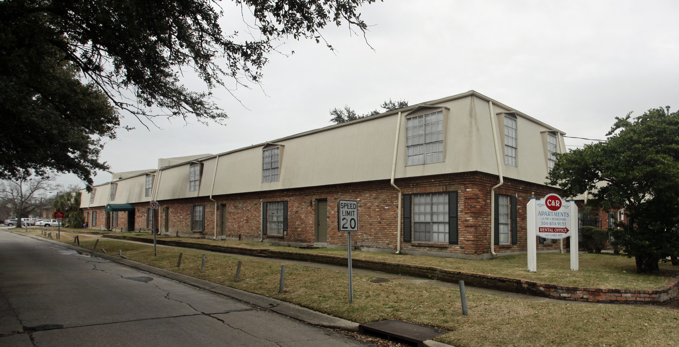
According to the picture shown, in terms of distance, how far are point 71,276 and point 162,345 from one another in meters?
9.63

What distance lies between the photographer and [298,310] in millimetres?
8453

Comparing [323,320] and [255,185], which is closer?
[323,320]

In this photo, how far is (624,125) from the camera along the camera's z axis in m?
12.0

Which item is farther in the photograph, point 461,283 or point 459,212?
point 459,212

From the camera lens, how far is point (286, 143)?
2256cm

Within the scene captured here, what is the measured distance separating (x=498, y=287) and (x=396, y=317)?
3.61m

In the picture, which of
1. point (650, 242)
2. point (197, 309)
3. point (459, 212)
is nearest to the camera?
point (197, 309)

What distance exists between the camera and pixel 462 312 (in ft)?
24.5

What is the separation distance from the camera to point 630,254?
36.6 feet

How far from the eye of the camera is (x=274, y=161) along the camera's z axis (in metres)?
23.0

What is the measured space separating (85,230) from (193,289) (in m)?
43.9

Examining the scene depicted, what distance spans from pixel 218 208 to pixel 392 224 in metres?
14.6

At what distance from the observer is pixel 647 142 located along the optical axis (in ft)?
36.0

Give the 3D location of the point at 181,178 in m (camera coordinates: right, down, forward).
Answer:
(-11.78, 0.34, 31.42)

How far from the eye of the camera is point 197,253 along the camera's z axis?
19.0 m

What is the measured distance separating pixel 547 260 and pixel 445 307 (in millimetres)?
8140

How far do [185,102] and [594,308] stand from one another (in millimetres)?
9863

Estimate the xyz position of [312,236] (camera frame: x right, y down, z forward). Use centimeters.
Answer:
(-129, 302, 2028)

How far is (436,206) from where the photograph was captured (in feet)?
50.9

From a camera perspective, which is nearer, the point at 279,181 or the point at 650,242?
the point at 650,242

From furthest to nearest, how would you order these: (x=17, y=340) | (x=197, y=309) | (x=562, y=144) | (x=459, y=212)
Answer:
(x=562, y=144)
(x=459, y=212)
(x=197, y=309)
(x=17, y=340)

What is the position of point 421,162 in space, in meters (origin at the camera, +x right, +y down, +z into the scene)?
(3.06, -0.43, 15.81)
